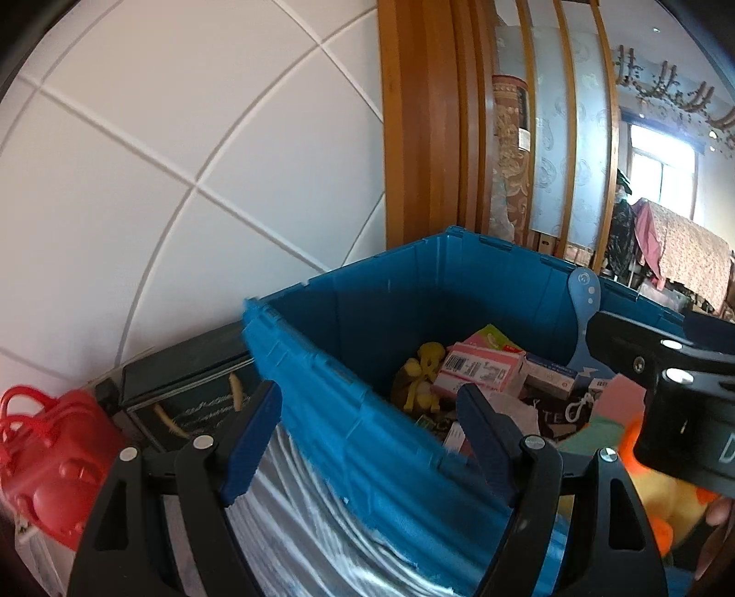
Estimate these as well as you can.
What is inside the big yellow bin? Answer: The big bin is blue, not yellow, and it holds small boxes, toys and other odds and ends.
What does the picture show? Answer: A black gripper is in front of a large plastic bin of assorted items in a room with a white patterned wall, wooden trim and a bright window.
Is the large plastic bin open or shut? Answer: It is open at the top, with its contents showing.
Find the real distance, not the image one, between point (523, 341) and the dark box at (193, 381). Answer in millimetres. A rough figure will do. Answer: About 531mm.
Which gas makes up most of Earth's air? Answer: Nitrogen
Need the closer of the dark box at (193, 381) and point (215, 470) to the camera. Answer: Point (215, 470).
